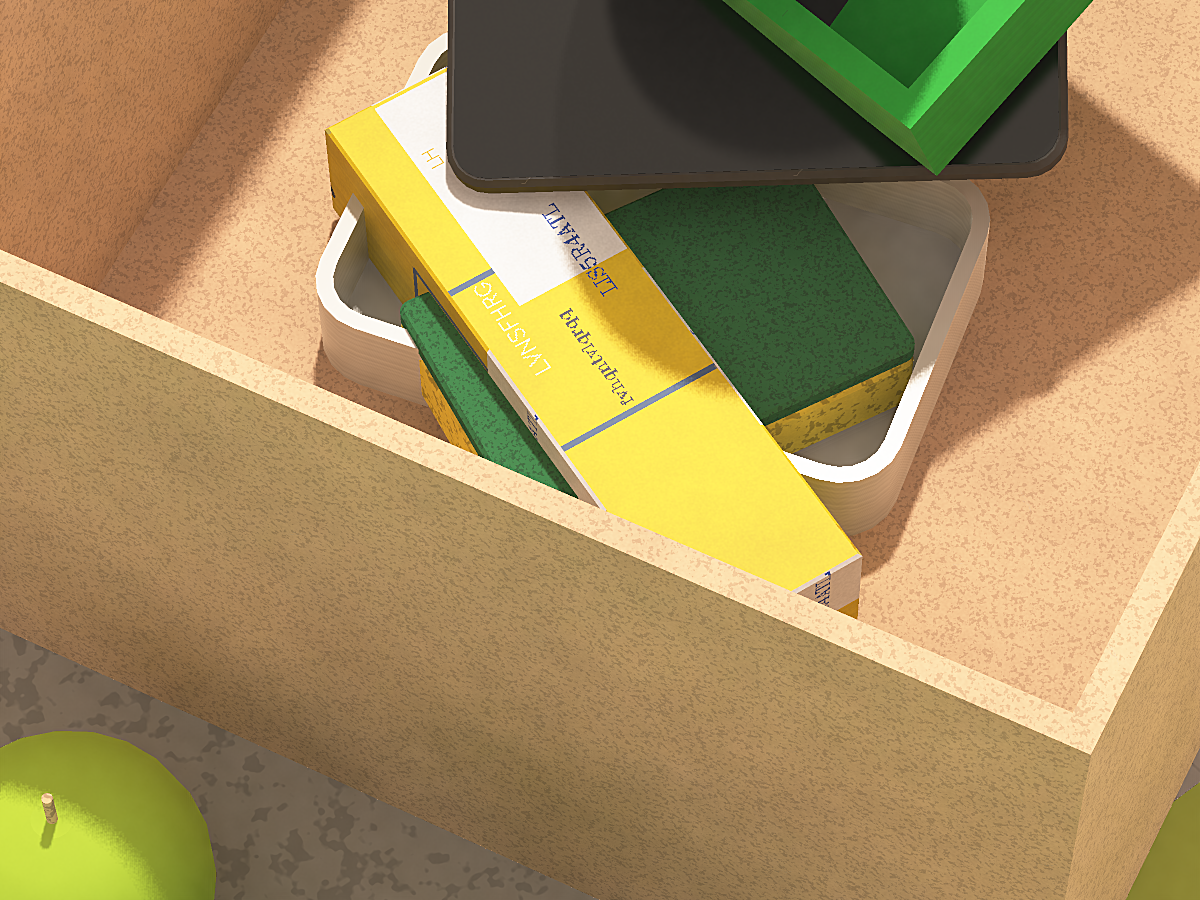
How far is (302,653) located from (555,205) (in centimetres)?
14.3

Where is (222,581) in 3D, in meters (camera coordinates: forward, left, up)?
(1.034, 0.083, -0.029)

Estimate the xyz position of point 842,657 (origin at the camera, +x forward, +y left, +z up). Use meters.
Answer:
(0.923, -0.048, -0.041)

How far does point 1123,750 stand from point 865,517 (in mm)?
175

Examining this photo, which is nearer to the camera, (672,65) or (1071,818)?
(1071,818)

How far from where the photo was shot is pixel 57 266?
3.707 feet

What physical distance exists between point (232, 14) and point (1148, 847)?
31.0 cm

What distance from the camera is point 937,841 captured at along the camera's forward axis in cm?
97.0

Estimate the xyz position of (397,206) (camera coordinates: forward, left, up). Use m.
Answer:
(1.125, 0.049, 0.058)

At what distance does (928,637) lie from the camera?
1109 millimetres

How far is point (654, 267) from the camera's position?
112.8 centimetres

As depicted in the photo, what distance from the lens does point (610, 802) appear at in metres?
1.032

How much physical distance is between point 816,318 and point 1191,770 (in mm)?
139

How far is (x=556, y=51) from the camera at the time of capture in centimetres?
112.4

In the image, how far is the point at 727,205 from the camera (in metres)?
1.137

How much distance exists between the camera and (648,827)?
40.67 inches

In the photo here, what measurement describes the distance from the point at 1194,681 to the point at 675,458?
0.450 ft

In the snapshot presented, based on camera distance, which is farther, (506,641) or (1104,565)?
(1104,565)

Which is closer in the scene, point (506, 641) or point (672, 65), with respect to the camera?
point (506, 641)

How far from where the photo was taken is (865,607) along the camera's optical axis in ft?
3.653

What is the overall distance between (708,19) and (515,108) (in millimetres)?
51
